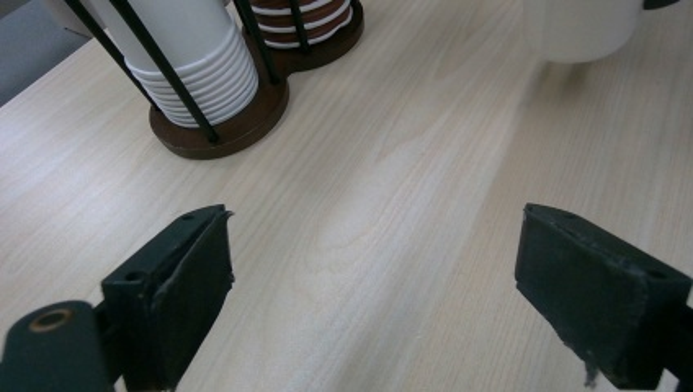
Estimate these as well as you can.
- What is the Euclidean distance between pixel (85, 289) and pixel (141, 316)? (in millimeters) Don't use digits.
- One hundred ninety millimetres.
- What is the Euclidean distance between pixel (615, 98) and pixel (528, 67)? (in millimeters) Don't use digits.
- Fifty-eight millimetres.
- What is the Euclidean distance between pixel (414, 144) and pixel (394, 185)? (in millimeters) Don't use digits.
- Thirty-four millimetres.
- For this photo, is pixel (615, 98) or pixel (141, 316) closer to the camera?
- Pixel (141, 316).
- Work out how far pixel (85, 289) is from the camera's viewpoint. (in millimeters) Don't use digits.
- Two hundred seven millimetres.
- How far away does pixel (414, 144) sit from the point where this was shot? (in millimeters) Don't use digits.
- Two hundred thirty-two millimetres.
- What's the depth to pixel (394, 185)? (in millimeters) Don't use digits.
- Two hundred seventeen millimetres.
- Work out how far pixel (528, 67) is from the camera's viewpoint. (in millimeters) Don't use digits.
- Two hundred fifty-five millimetres.
